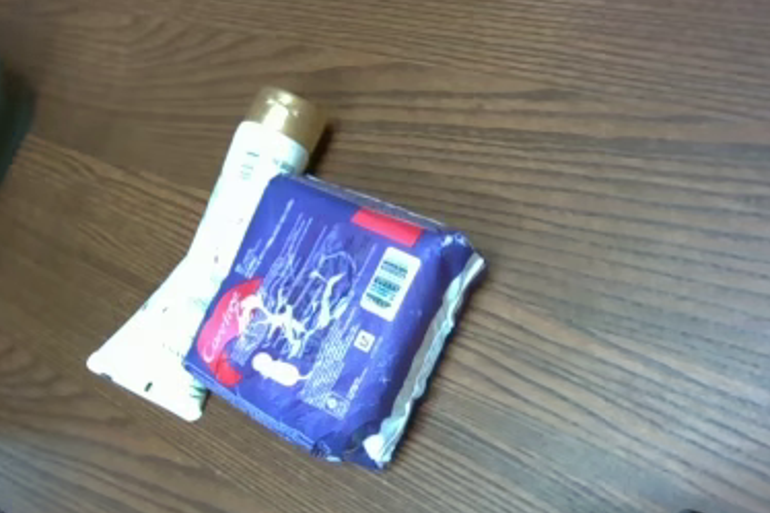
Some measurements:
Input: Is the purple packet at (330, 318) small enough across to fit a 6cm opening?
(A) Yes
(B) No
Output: (B)
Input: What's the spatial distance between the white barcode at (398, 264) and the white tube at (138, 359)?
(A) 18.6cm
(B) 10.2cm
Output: (A)
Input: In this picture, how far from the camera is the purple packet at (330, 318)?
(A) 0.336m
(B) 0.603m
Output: (A)
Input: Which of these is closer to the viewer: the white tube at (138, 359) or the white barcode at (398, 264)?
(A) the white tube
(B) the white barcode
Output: (B)
